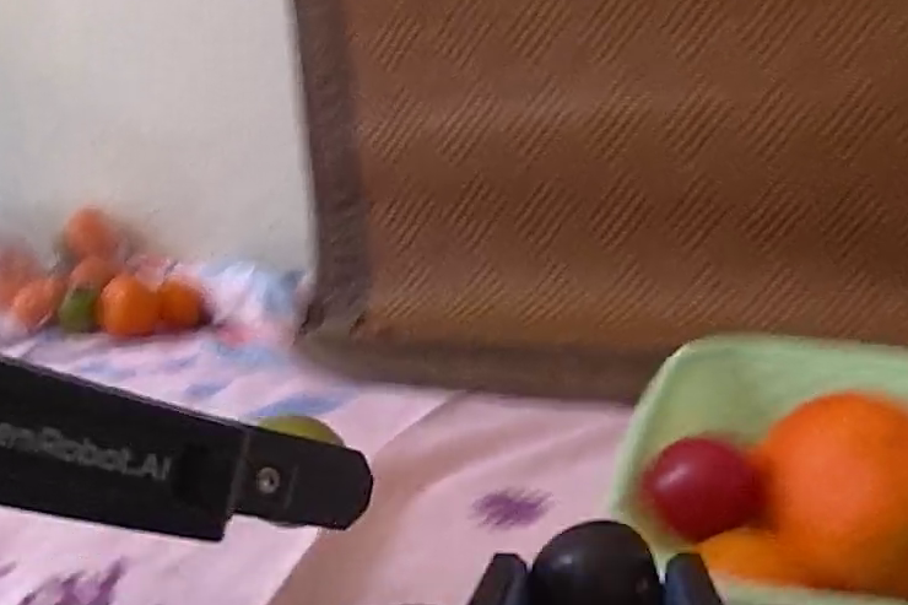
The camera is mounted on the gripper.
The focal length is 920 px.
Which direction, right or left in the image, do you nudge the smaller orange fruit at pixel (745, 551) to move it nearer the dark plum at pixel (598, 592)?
Left.

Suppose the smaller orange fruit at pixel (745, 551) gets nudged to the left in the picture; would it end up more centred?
Yes.

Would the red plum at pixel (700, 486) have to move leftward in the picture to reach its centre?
Yes.

